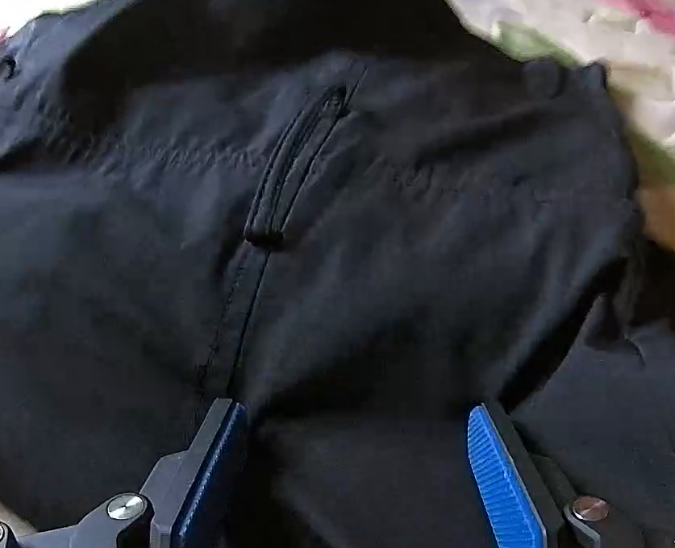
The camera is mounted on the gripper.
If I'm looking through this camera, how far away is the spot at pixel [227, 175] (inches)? 6.2 inches
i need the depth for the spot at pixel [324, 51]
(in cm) 22.1 centimetres
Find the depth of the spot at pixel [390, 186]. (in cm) 15.5 centimetres
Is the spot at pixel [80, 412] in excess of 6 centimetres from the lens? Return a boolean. true
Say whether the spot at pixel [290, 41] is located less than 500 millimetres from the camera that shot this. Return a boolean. true
